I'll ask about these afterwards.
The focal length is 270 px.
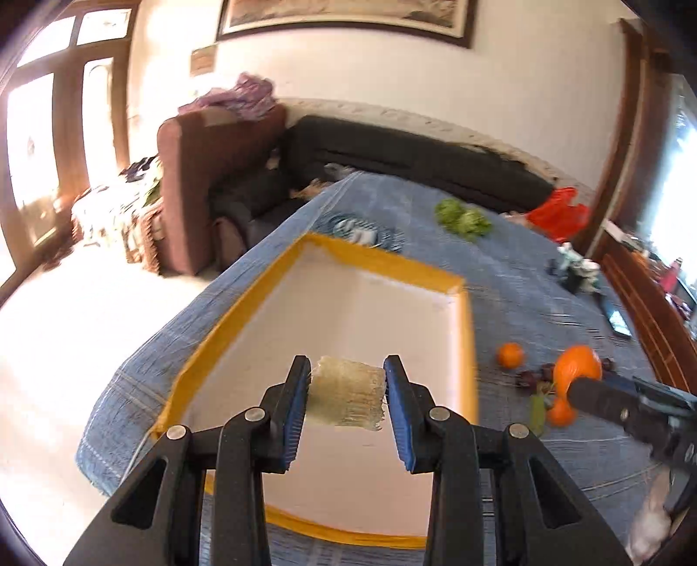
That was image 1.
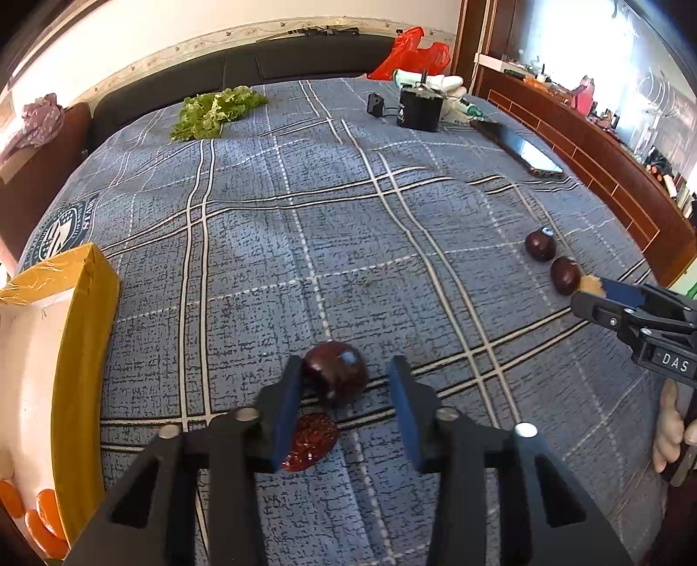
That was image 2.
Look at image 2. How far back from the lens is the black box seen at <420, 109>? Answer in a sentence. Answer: The camera sees the black box seen at <420, 109> at a depth of 265 mm.
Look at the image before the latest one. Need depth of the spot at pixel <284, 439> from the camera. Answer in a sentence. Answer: The distance from the camera to the spot at pixel <284, 439> is 71 mm.
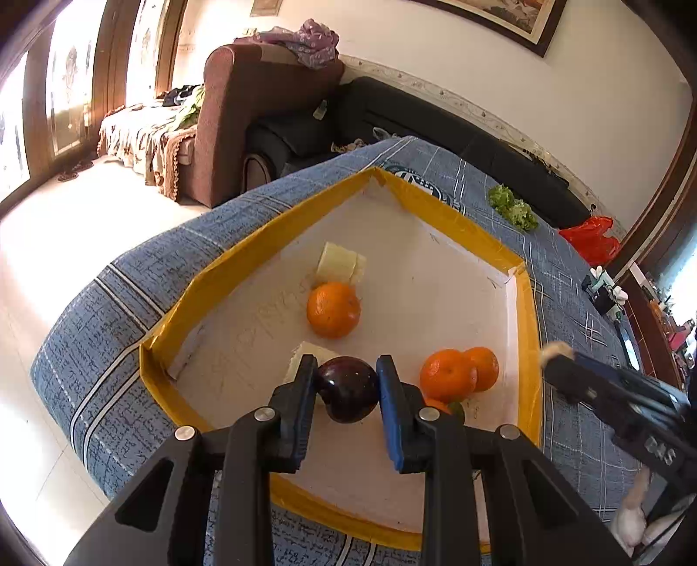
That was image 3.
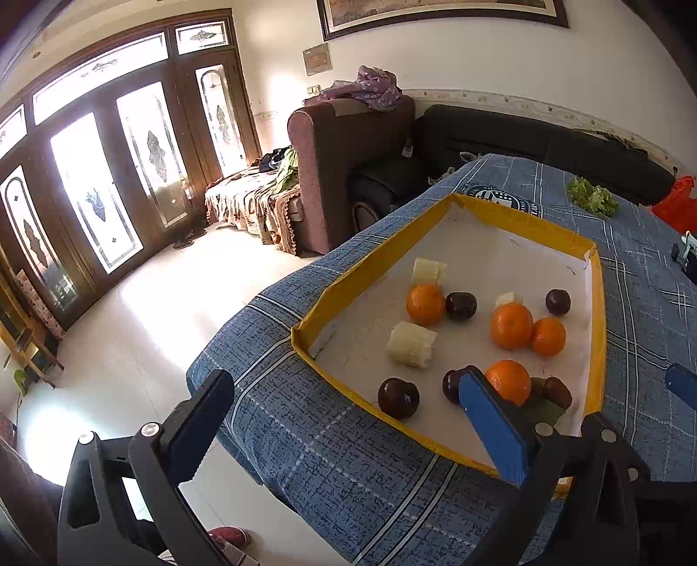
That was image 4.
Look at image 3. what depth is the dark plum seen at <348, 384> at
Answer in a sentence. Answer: In camera coordinates, the dark plum seen at <348, 384> has a depth of 103 mm.
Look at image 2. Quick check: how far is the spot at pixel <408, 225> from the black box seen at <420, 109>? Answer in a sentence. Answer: Measured in 3D, the distance from the spot at pixel <408, 225> to the black box seen at <420, 109> is 199 mm.
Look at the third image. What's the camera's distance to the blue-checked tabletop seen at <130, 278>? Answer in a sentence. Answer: Measured from the camera, the blue-checked tabletop seen at <130, 278> is 140 mm away.
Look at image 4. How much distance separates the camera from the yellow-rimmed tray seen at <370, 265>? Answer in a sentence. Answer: The yellow-rimmed tray seen at <370, 265> lies at roughly 254 mm from the camera.
